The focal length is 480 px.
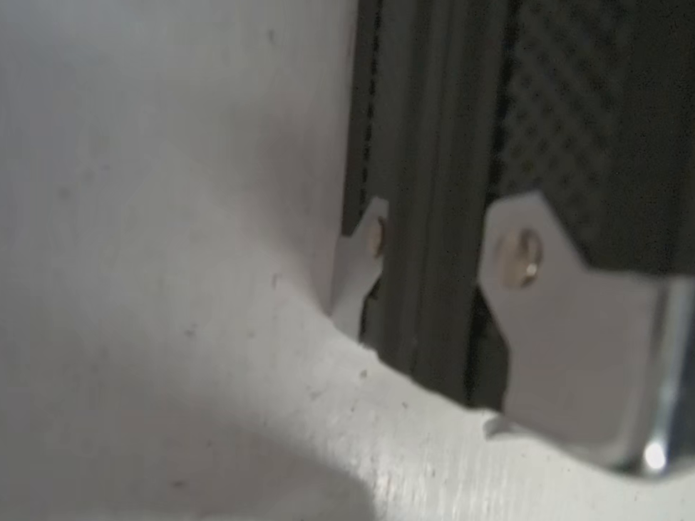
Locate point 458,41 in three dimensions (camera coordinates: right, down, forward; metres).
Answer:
(0.015, -0.026, 0.062)

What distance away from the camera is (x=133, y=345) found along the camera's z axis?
0.241 ft

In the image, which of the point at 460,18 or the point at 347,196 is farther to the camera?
the point at 347,196

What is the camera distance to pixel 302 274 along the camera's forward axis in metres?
0.085

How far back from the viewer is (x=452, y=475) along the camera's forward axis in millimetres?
111

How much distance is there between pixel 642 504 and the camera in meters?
0.157

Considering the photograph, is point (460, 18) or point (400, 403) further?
point (400, 403)

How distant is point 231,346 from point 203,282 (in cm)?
1.1

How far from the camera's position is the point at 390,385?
99 millimetres

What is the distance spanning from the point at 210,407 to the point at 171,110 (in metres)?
0.044

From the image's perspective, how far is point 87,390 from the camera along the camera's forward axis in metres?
0.071

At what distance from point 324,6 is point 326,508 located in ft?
0.284

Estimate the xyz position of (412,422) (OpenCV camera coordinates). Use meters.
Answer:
(0.015, 0.034, 0.103)

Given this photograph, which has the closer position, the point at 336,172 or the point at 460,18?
the point at 460,18

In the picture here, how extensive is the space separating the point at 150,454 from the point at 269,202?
4.2 cm

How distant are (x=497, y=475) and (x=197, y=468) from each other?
7.8 cm

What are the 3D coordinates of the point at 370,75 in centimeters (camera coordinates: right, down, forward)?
(0.4, -2.7, 7.8)

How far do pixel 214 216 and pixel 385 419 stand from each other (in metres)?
0.053

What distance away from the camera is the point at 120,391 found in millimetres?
73

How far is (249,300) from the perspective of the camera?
81 millimetres

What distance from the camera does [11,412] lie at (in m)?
0.067
